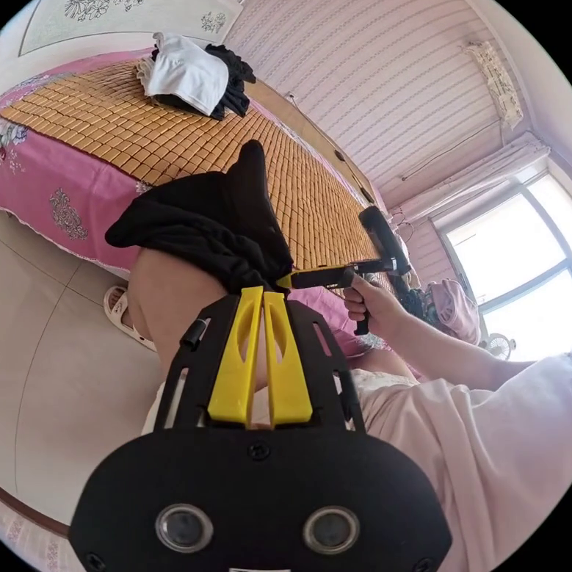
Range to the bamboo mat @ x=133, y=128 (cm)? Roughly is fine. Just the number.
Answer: 30
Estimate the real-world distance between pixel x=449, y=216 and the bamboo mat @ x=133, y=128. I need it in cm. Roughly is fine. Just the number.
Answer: 283
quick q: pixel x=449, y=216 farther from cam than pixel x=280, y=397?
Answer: yes
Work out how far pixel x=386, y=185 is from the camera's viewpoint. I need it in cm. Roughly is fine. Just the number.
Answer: 216
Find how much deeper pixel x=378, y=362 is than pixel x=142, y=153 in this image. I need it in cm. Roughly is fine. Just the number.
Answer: 30
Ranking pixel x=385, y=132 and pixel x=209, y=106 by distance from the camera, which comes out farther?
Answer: pixel x=385, y=132
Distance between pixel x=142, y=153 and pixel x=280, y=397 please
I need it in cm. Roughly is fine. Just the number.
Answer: 48
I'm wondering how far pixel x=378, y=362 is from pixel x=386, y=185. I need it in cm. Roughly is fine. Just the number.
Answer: 230
